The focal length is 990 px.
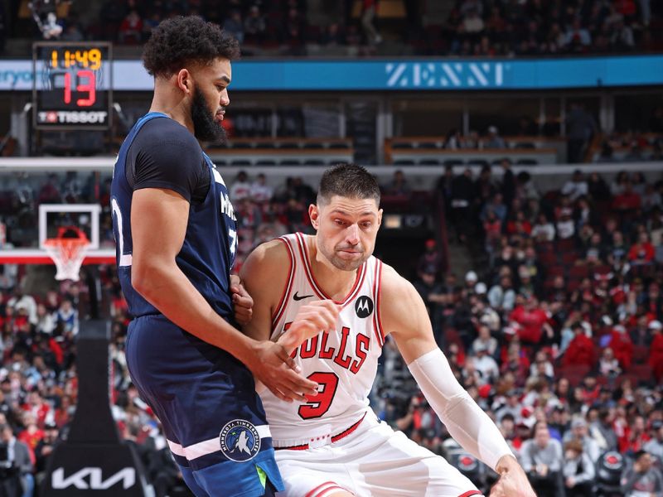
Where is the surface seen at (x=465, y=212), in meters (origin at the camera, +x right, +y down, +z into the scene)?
(2.68, -0.72, 19.83)

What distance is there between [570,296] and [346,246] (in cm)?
1349

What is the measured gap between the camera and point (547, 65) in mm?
21672

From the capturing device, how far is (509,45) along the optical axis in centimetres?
2202

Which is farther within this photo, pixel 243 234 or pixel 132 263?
pixel 243 234

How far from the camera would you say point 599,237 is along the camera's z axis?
18.0m

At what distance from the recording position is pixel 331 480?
375 cm

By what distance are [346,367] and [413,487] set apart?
539 millimetres

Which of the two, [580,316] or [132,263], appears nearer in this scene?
[132,263]

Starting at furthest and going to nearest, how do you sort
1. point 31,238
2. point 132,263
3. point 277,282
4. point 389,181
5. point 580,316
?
point 389,181 → point 580,316 → point 31,238 → point 277,282 → point 132,263

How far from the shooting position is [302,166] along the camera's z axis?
21.1 meters

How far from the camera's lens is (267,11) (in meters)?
23.0

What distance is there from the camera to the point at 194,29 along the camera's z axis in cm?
334

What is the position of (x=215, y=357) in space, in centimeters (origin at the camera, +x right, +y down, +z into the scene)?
(-38, 36, 325)

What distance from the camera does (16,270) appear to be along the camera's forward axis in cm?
1717

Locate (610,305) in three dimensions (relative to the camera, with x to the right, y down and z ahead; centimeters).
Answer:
(454, 92, 1611)

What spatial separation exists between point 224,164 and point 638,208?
867cm

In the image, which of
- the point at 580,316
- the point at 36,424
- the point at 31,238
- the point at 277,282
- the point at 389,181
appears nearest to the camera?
the point at 277,282

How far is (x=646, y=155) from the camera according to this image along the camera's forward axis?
69.8 feet

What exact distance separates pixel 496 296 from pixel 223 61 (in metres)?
13.1

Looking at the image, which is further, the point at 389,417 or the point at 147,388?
the point at 389,417

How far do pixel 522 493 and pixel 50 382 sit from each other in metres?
10.8

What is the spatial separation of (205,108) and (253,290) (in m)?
0.77
